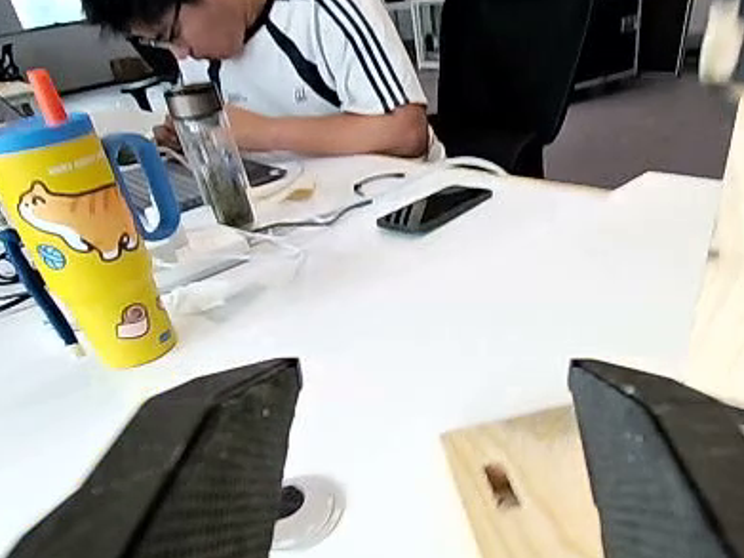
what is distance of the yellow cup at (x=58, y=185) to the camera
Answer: The yellow cup at (x=58, y=185) is at a depth of 17.0 in.
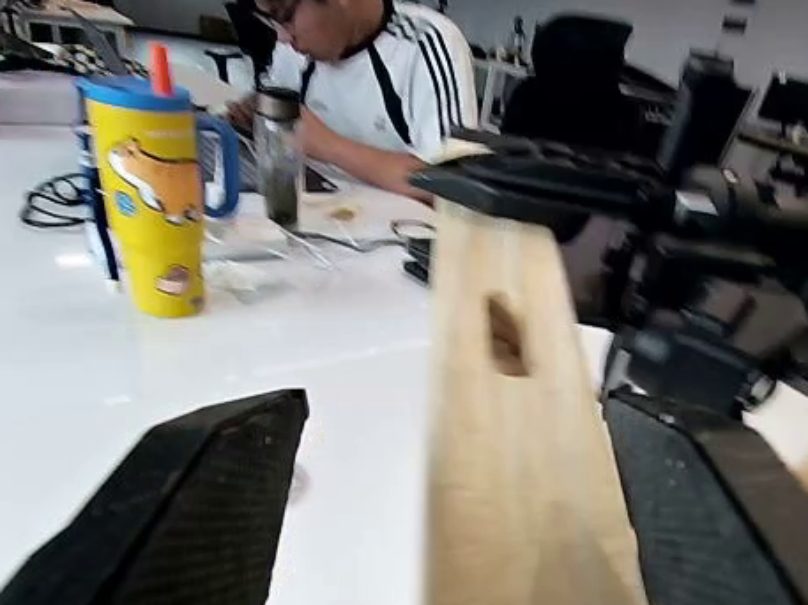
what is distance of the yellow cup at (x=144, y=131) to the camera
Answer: The yellow cup at (x=144, y=131) is at a depth of 18.3 in.
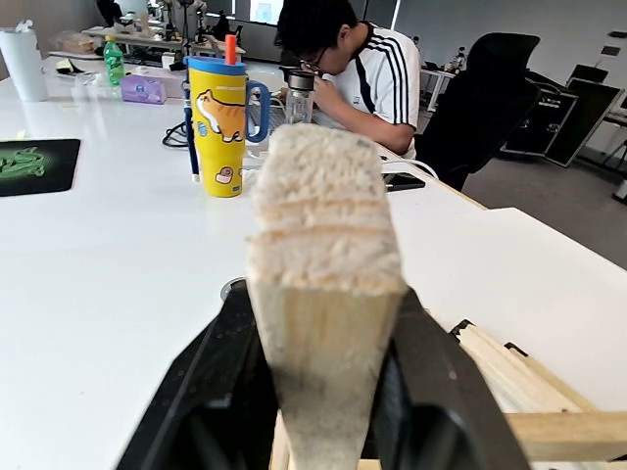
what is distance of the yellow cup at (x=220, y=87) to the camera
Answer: The yellow cup at (x=220, y=87) is at a depth of 17.5 in.
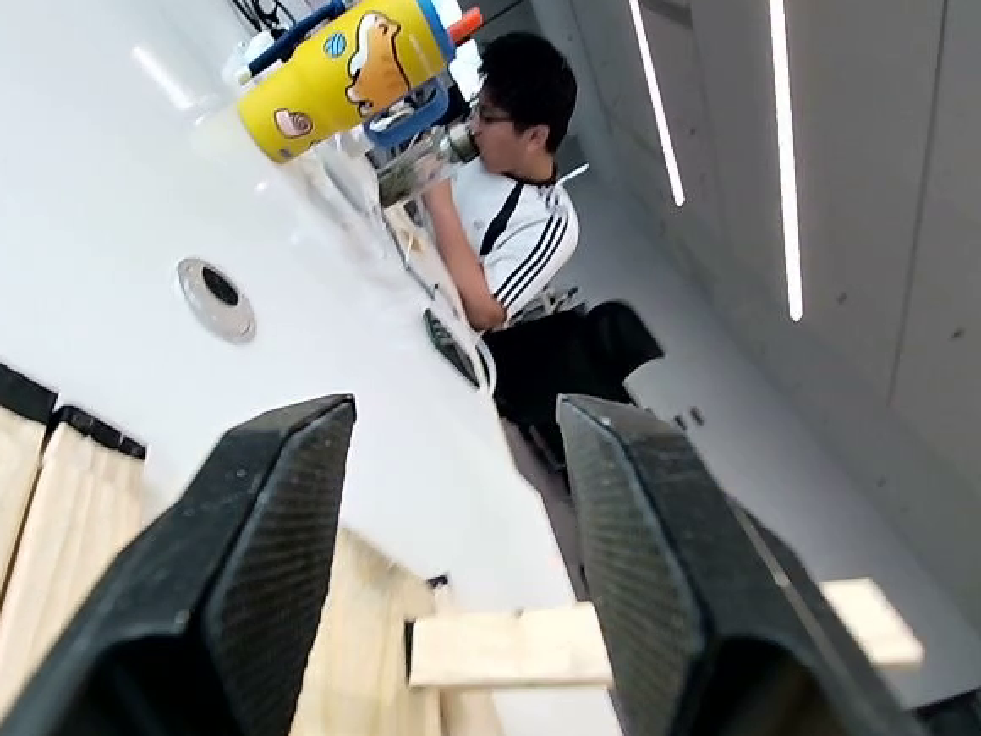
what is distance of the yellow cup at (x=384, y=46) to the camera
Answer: The yellow cup at (x=384, y=46) is at a depth of 18.0 in.
